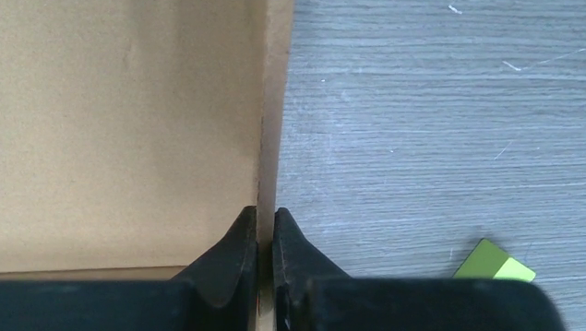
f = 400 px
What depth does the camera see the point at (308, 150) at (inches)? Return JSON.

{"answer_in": 8.4}

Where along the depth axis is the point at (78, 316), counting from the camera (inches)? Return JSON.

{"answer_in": 1.2}

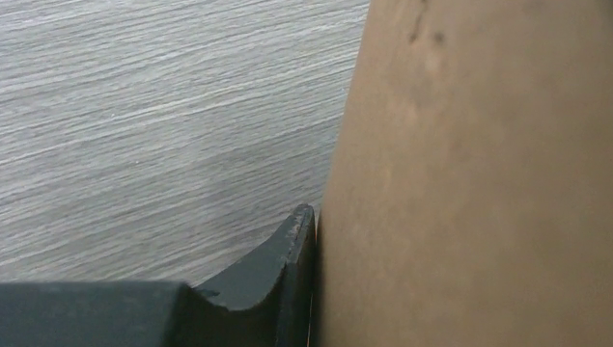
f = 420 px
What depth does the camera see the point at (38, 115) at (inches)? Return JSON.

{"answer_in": 7.3}

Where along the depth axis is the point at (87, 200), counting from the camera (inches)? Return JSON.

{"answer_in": 7.0}

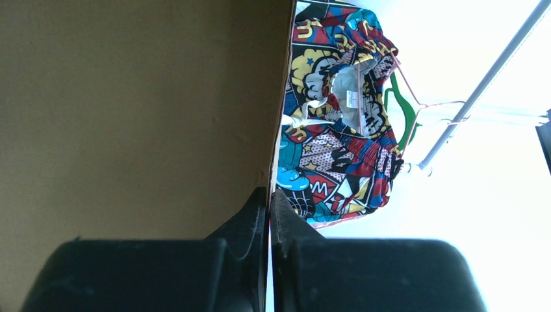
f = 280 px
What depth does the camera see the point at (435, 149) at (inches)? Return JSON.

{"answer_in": 24.6}

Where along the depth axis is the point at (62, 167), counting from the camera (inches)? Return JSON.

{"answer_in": 7.4}

